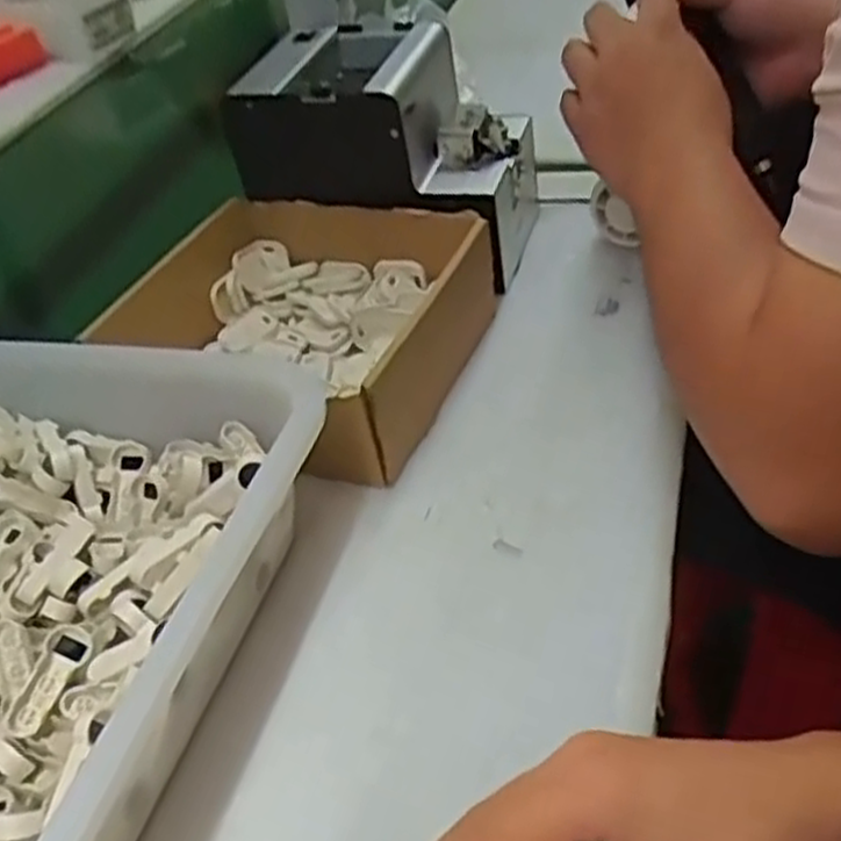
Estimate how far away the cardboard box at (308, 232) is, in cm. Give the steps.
Endpoints: (107, 308), (397, 480)
Physical size ~ 21.6 cm
Size in the image = sqrt((397 - 107)**2 + (480 - 308)**2) = 337 px
Focal length ~ 890 px
Distance = focal length * physical size / size in the image = 890 * 21.6 / 337 = 57.0 cm
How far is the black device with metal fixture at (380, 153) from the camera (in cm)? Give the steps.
Endpoints: (225, 94), (537, 212)
Physical size ~ 23.8 cm
Size in the image = sqrt((537 - 225)**2 + (212 - 94)**2) = 334 px
Distance = focal length * physical size / size in the image = 890 * 23.8 / 334 = 63.4 cm
